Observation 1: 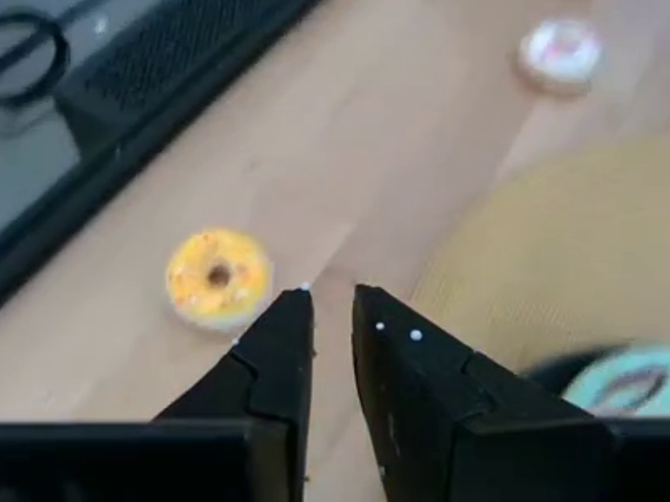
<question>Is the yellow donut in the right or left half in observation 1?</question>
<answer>Left</answer>
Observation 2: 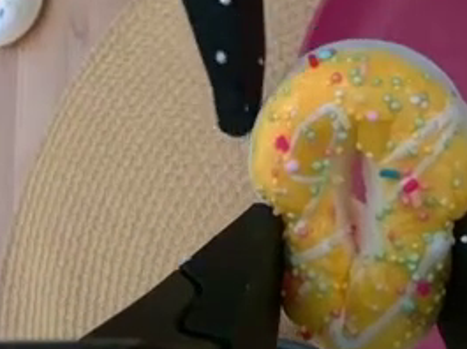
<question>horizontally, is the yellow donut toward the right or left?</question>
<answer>Right</answer>
